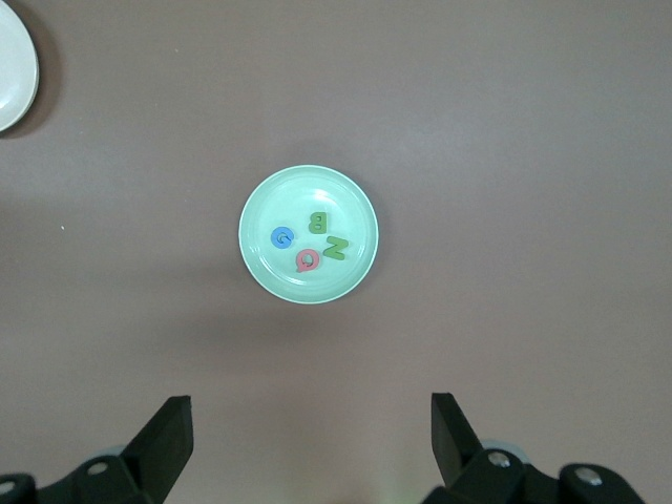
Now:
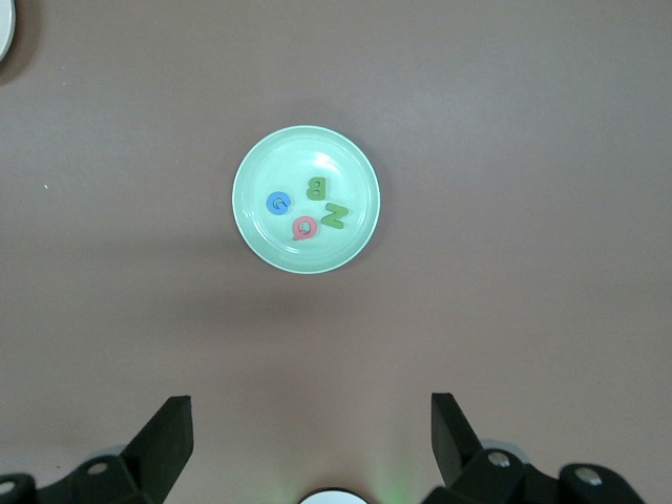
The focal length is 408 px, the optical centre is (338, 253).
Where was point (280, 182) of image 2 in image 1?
[284, 217]
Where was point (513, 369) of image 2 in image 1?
[514, 390]
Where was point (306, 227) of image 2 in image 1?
[308, 259]
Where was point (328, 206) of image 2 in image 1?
[329, 239]
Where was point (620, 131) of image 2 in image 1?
[600, 161]
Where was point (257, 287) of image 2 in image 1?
[264, 317]
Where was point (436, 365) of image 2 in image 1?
[438, 389]
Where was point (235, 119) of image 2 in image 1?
[240, 160]
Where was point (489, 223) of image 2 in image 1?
[483, 250]
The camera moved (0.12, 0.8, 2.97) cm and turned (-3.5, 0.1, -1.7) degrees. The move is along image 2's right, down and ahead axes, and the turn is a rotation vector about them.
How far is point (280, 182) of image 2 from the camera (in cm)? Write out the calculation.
Same point in image 1: (284, 217)
Lens distortion: small
With the camera's turn undone = (284, 217) rotated by (3.5, -0.1, 1.7) degrees = (284, 190)
Shift in y = 190 - 182 = 8 px, too small to triangulate
Depth by eye ~ 56.2 cm
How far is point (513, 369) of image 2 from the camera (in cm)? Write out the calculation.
Same point in image 1: (514, 390)
Lens distortion: small
With the camera's turn undone = (514, 390) rotated by (3.5, -0.1, 1.7) degrees = (506, 368)
Shift in x = 506 - 513 = -7 px, too small to triangulate
Depth by eye ~ 61.1 cm
